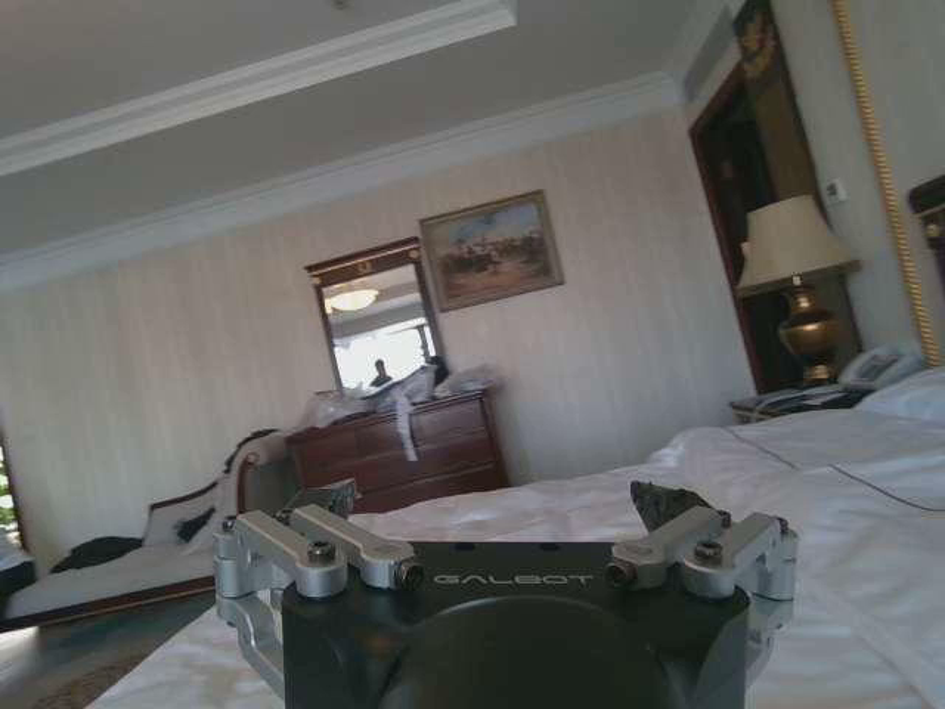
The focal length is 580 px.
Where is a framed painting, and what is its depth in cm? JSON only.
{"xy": [492, 248], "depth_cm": 367.1}
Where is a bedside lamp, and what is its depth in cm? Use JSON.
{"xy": [801, 281], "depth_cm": 220.2}
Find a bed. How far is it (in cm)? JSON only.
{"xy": [842, 473], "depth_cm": 88.9}
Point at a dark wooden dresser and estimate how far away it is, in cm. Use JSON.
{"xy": [399, 446], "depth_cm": 321.6}
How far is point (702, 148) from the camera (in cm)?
343.9
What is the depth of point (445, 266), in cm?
369.5
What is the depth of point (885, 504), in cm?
74.6
